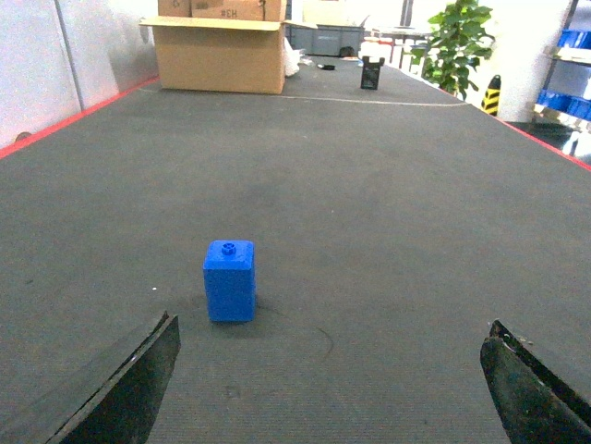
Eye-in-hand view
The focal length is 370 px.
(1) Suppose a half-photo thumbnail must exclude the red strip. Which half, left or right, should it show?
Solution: Right.
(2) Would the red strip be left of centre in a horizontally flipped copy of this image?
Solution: No.
